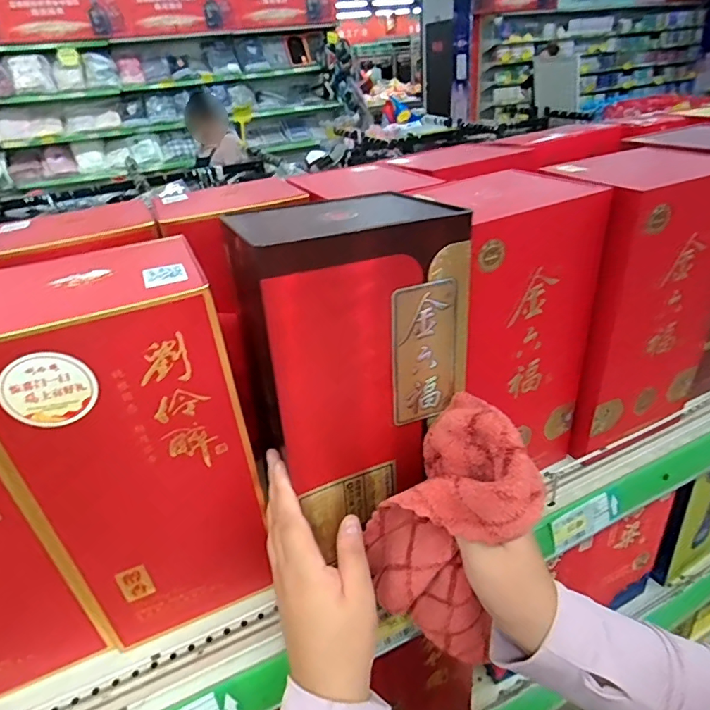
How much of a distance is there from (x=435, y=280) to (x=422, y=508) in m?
0.16

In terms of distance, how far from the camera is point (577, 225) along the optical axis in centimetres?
41.0

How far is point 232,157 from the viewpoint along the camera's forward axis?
105.60 inches

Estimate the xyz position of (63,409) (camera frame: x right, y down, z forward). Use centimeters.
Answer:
(-17.8, 3.3, 29.9)

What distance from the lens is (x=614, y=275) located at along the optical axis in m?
0.45

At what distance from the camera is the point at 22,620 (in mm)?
369

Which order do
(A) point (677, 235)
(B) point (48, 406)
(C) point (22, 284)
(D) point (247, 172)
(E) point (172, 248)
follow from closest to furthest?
(B) point (48, 406)
(C) point (22, 284)
(E) point (172, 248)
(A) point (677, 235)
(D) point (247, 172)

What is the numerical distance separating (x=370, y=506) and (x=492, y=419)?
0.423 feet

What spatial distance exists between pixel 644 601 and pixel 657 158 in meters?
0.64

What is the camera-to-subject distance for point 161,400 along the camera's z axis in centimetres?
32.4

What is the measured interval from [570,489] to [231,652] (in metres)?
0.36

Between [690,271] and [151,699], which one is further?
[690,271]

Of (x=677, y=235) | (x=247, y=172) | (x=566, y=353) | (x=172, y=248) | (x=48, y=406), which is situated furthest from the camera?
(x=247, y=172)

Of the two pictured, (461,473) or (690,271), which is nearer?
(461,473)

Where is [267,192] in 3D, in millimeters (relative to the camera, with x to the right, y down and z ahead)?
(-94, -174, 526)

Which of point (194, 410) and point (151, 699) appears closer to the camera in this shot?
point (194, 410)

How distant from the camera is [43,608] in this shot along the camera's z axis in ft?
1.22

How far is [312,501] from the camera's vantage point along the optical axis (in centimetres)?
37.1

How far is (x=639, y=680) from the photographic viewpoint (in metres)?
0.34

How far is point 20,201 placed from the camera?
2040mm

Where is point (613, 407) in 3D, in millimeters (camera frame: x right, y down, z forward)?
(271, 55, 514)

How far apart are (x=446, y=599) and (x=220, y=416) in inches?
8.97

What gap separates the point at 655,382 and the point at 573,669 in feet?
1.03
